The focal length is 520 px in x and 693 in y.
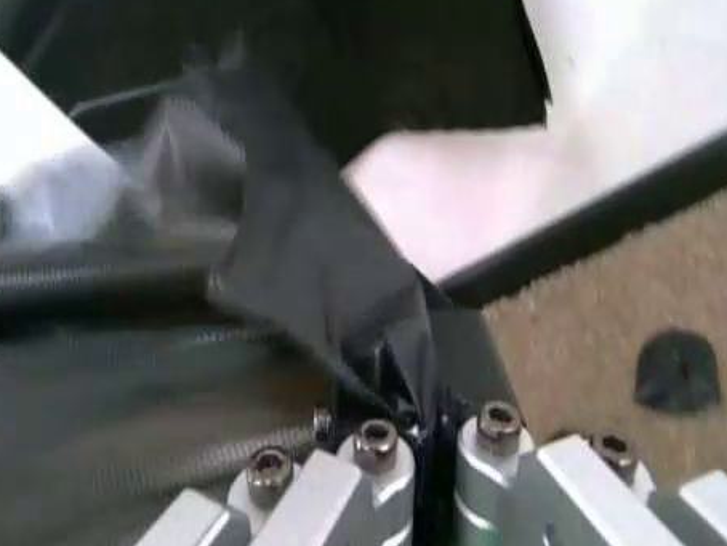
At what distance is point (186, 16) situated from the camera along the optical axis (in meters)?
0.320

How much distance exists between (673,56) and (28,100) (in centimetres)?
49.0

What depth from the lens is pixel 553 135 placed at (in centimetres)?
42.6

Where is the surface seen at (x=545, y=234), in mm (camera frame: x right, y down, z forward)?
(163, -26, 477)

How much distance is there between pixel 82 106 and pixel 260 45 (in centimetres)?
12.3

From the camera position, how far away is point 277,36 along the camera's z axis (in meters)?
0.332

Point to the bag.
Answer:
(319,274)

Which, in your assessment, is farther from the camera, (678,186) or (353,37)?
(678,186)

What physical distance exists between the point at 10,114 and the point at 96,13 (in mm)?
146

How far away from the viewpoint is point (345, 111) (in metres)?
0.370

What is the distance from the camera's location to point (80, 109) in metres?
0.339

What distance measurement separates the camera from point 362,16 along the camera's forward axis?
1.054ft

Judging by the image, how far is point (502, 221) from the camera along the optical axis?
1.549ft

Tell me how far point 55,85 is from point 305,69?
0.530 feet

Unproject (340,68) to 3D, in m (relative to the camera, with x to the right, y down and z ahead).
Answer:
(-0.016, -0.101, 0.347)

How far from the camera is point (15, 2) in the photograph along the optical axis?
0.991ft
